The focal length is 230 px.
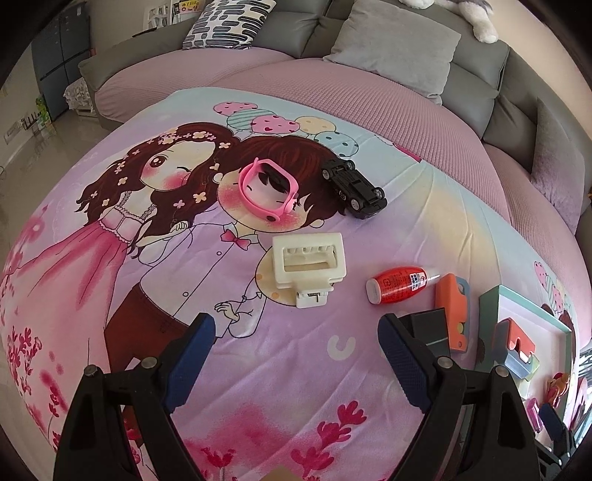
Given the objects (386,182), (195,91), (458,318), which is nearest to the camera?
(458,318)

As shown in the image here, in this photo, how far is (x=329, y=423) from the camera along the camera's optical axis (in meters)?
0.122

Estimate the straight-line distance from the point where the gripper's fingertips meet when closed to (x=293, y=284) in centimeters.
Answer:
2.5

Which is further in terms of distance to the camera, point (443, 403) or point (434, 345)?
point (434, 345)

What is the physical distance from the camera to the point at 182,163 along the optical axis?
0.687ft

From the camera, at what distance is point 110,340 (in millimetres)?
122

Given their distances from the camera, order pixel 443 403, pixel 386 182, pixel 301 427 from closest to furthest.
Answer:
pixel 443 403 → pixel 301 427 → pixel 386 182

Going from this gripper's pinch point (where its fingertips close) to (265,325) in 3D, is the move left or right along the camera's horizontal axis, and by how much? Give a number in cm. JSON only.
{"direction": "left", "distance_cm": 2.1}

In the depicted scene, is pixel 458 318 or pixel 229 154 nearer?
pixel 458 318

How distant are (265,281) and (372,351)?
97 millimetres

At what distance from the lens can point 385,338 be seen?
0.101 metres

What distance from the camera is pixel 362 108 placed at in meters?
0.352

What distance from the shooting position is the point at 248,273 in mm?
170

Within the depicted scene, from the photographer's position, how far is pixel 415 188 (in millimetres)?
240

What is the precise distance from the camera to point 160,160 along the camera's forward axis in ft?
0.684

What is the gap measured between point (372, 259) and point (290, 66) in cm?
58.4

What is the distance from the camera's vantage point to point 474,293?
0.183 meters

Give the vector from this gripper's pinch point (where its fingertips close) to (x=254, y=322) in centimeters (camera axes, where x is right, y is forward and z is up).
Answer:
(-2.8, 2.2, -1.2)

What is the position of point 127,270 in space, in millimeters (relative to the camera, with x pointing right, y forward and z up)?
(-139, 151, -13)

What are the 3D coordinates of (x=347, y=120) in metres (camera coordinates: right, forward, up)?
(0.088, 0.327, 0.226)

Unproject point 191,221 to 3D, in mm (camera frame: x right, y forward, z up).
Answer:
(-91, 184, 30)

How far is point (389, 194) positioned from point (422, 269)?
9.5 cm

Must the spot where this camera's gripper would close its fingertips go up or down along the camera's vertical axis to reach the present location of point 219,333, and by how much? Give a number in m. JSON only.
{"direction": "down", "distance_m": 0.019}

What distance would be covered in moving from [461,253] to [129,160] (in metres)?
0.404

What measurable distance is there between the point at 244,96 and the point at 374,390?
43.5cm

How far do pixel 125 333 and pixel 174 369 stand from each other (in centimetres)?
10.4

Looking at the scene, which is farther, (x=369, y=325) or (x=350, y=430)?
(x=369, y=325)
